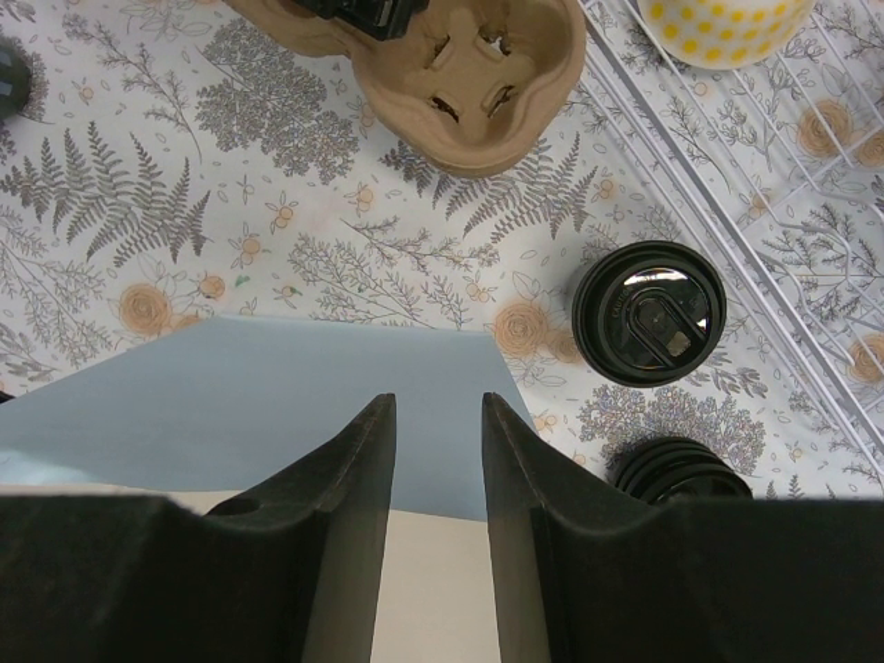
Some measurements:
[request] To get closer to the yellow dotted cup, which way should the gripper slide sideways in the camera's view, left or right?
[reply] Right
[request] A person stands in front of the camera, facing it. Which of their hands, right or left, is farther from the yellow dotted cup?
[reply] Right
